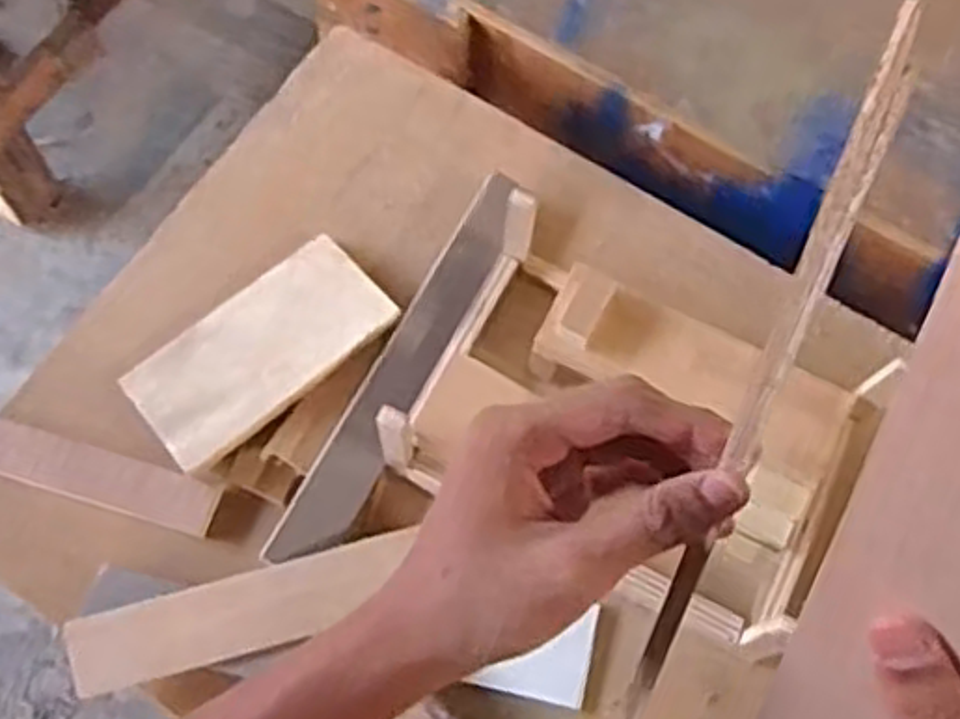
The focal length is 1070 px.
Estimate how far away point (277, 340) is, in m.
0.798
